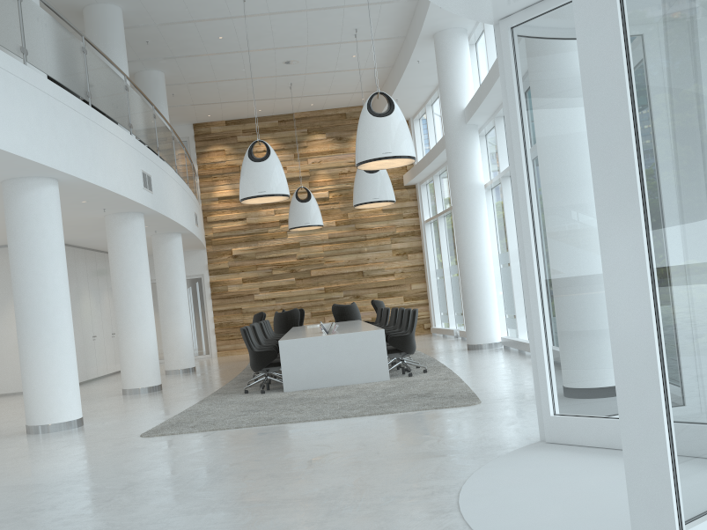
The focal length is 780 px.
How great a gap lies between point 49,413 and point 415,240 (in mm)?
14325

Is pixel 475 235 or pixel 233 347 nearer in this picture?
pixel 475 235

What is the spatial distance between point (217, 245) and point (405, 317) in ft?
36.0

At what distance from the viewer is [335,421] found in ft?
25.7

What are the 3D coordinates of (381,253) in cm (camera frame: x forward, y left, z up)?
(2233, -80, 31)

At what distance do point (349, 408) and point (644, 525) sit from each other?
19.6 feet

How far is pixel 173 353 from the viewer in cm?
1696

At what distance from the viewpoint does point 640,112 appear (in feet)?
8.83

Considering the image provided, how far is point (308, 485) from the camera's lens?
202 inches

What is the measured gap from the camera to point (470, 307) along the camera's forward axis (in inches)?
587

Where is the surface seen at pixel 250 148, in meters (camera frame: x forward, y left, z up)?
(13.55, 1.78, 2.01)

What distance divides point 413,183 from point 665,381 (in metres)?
19.7

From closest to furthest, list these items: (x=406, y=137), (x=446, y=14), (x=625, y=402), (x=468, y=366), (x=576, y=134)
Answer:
(x=625, y=402)
(x=576, y=134)
(x=406, y=137)
(x=468, y=366)
(x=446, y=14)

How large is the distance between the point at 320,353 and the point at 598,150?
332 inches

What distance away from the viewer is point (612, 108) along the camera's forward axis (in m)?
2.74

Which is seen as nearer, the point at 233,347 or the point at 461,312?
the point at 461,312

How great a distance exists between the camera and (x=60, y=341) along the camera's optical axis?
9.46 metres

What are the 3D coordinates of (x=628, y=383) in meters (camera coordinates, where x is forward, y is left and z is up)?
(2.74, -0.97, -0.42)

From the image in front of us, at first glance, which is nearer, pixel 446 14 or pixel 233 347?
pixel 446 14

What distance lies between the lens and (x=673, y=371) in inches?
104

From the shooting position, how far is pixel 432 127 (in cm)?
2065

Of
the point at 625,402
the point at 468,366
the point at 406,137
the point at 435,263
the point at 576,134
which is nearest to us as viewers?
the point at 625,402

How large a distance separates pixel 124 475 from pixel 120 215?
25.8ft
